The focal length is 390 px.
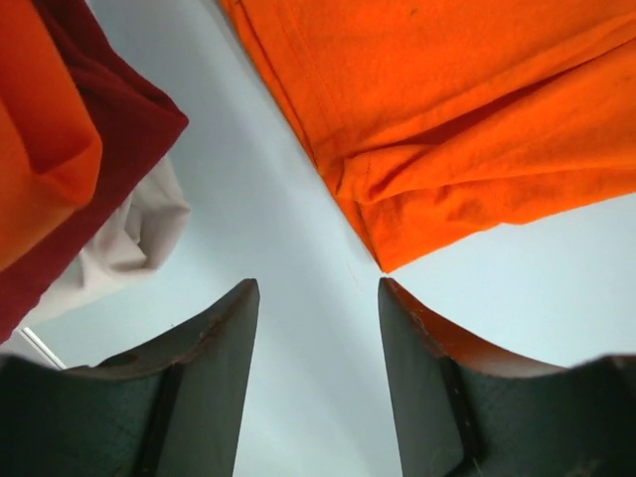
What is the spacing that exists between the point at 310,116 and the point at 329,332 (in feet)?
0.506

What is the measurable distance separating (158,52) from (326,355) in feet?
0.740

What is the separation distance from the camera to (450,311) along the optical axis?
26.7cm

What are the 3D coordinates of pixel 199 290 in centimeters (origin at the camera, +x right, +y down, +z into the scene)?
(-8.3, 3.9, 26.9)

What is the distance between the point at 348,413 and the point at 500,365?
282 mm

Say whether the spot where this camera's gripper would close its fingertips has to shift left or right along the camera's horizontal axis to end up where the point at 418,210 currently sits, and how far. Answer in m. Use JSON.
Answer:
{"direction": "right", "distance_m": 0.059}

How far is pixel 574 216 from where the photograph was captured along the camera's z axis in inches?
9.14

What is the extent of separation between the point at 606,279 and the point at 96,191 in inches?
11.87

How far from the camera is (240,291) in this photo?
127 mm

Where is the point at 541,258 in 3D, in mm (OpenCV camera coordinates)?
(145, 16, 246)

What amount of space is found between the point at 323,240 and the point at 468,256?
3.72 inches

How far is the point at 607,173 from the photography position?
20.4 centimetres

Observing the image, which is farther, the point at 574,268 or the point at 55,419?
the point at 574,268

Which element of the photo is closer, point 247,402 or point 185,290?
point 185,290

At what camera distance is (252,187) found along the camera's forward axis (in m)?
0.233

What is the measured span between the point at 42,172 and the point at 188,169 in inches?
4.98

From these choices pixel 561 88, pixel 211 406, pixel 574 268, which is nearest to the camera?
pixel 211 406

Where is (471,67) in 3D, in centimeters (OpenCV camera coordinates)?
(7.7, -8.4, 19.3)

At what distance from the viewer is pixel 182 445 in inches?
2.74

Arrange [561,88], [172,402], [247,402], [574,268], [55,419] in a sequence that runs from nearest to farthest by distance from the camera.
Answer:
1. [55,419]
2. [172,402]
3. [561,88]
4. [574,268]
5. [247,402]

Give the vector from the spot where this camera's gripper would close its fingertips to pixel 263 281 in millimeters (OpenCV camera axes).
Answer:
(-35, 14, 114)

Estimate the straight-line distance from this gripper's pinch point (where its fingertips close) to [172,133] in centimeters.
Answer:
9.6

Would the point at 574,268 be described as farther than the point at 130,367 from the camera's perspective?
Yes

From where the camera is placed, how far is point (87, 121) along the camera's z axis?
119 mm

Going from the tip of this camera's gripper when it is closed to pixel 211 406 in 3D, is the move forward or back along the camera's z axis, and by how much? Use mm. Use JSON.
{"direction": "back", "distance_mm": 63}

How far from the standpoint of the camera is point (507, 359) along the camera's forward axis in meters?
0.073

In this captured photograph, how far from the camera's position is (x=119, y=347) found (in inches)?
11.72
